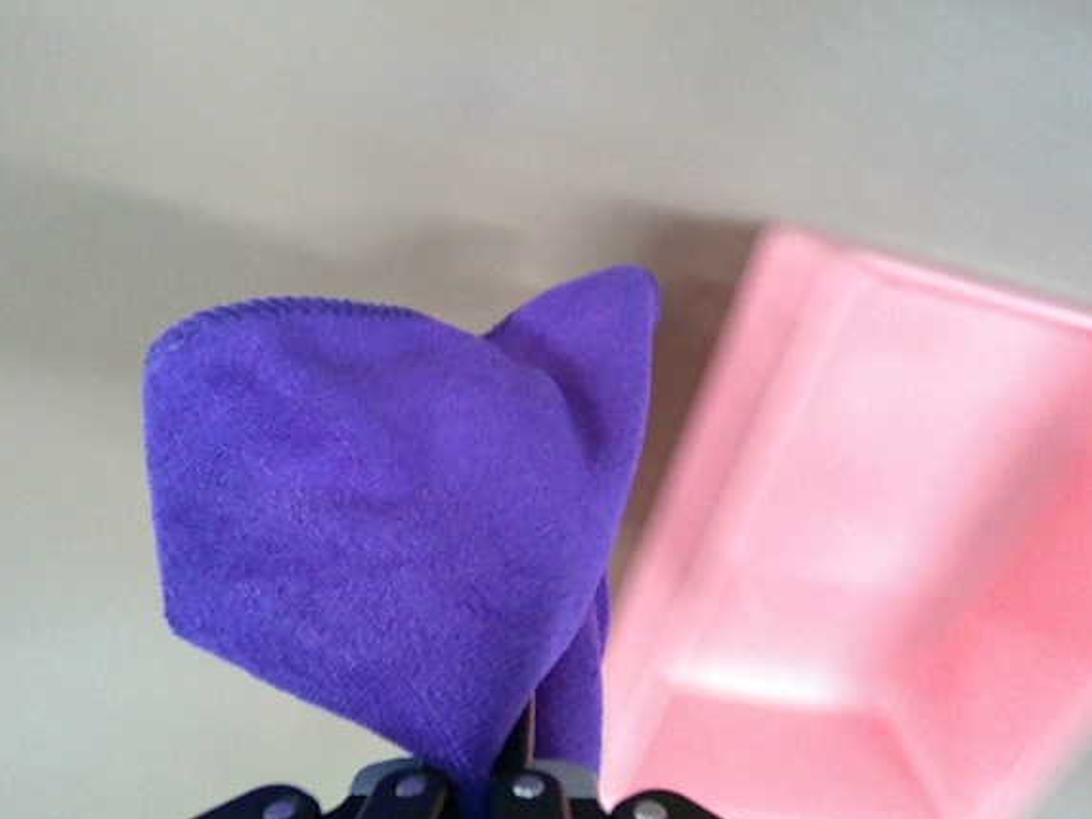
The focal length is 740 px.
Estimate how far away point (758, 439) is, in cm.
41.0
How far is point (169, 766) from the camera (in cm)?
53.2
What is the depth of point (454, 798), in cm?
12.3
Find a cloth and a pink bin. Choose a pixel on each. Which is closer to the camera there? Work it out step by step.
Cloth: at (389, 486), depth: about 13.1 cm
Pink bin: at (882, 611), depth: about 48.0 cm
Comparison: 13.1 < 48.0
Closer to the camera: cloth
